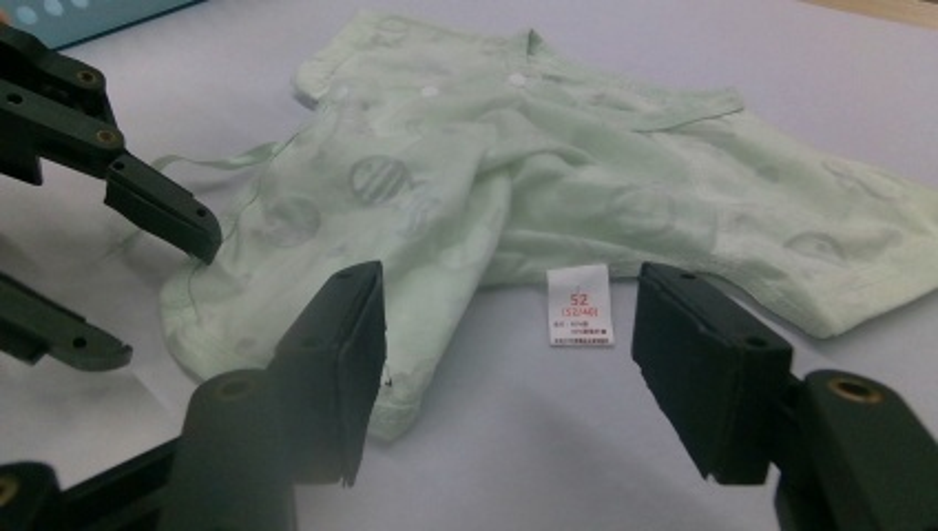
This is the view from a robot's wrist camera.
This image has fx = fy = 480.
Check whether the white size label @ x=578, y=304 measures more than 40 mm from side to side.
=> no
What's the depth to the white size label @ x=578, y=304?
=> 154 mm
